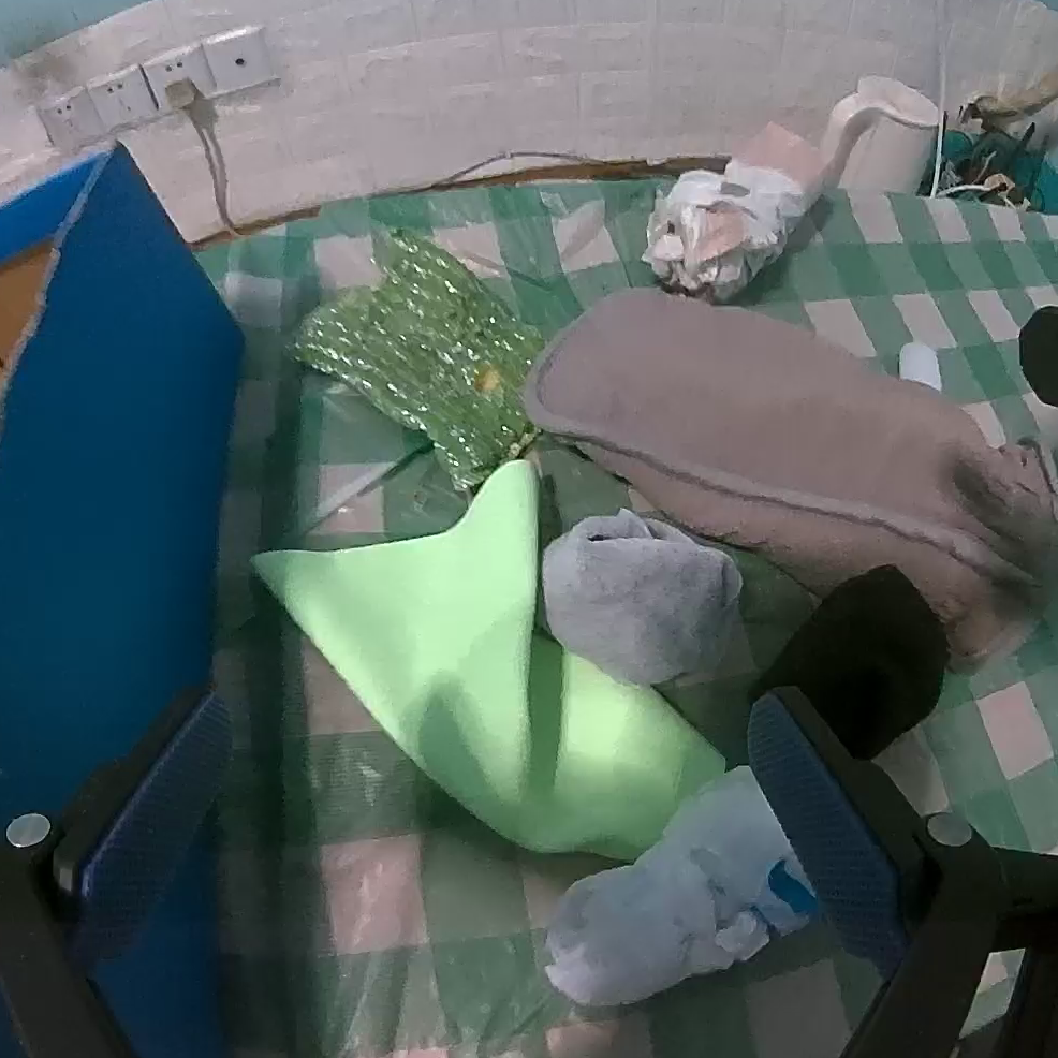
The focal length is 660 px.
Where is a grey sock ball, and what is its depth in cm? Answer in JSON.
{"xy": [637, 597], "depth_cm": 17.8}
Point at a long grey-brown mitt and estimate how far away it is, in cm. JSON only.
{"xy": [772, 436], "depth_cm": 20.9}
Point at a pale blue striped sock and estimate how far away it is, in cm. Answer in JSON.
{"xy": [664, 919], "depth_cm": 13.4}
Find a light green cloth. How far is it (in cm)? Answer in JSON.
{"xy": [471, 640], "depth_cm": 19.0}
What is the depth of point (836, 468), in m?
0.197
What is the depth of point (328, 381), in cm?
25.0
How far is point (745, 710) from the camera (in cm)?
20.2
